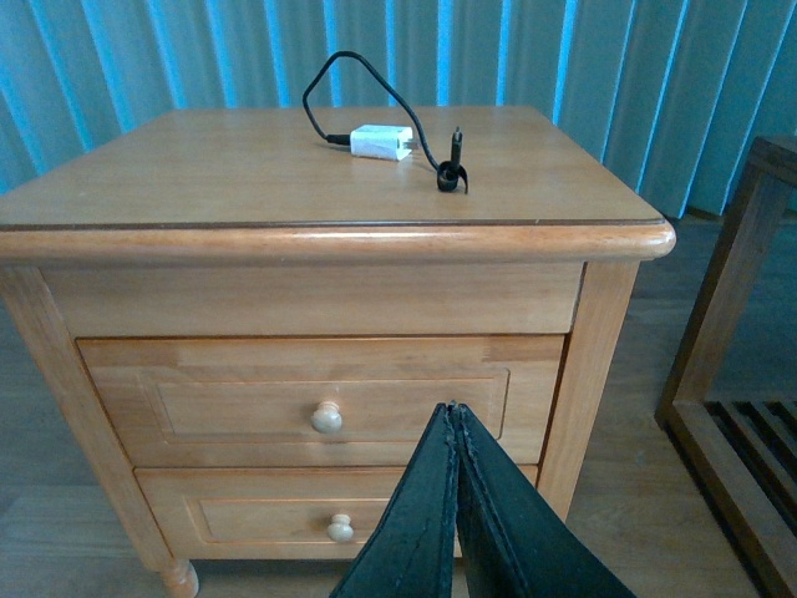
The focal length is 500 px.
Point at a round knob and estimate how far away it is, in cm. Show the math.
Pixel: (328, 420)
Edges: (326, 401), (326, 432)
Size in the image = 432 - 401 = 31 px
Real size ≈ 2.5 cm
Depth = focal length * real size / size in the image = 500 * 2.5 / 31 = 40.3 cm
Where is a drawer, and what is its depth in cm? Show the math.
Pixel: (212, 401)
Edges: (104, 403), (551, 399)
Size in the image = sqrt((551 - 104)^2 + (403 - 399)^2) = 447 px
Real size ≈ 37.0 cm
Depth = focal length * real size / size in the image = 500 * 37.0 / 447 = 41.4 cm
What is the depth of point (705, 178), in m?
1.493
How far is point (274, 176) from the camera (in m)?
0.398
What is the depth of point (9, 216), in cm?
32.9
